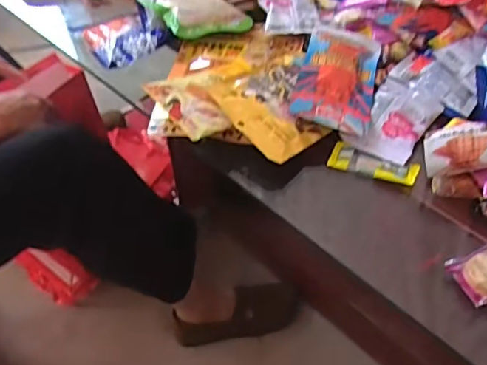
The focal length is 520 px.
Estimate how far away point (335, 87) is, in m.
0.662
